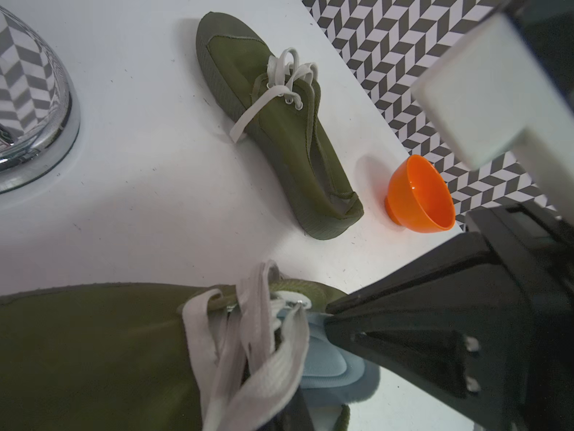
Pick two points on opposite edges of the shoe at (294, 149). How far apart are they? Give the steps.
True span: about 27.5 cm
Opposite edges: (236, 18), (333, 237)
Span in pixels = sqrt((333 - 236)^2 + (237 - 18)^2) = 240 px
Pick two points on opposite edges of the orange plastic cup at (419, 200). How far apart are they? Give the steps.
True span: about 9.3 cm
Opposite edges: (394, 221), (443, 181)
Span in pixels = sqrt((443 - 394)^2 + (221 - 181)^2) = 63 px
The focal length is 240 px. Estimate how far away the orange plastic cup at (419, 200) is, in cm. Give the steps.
Distance from the camera = focal length * true span / span in pixels = 240 * 9.3 / 63 = 35.4 cm
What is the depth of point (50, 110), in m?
0.172
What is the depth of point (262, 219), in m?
0.260
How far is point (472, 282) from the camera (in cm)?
9.0
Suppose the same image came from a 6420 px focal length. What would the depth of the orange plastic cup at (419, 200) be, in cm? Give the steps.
Distance from the camera = focal length * true span / span in pixels = 6420 * 9.3 / 63 = 947.7 cm
